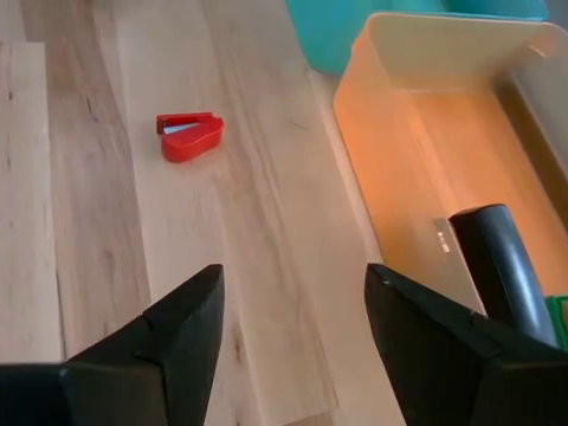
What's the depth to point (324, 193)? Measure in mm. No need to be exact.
Estimated at 254 mm.
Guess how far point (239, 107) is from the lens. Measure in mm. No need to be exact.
It's 258 mm away.
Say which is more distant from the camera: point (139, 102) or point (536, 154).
Point (536, 154) is the more distant one.
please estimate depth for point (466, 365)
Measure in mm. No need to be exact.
Point (466, 365) sits about 64 mm away.
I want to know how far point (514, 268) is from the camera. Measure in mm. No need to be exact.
211 mm, roughly.
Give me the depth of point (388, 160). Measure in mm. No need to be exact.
Its depth is about 229 mm.
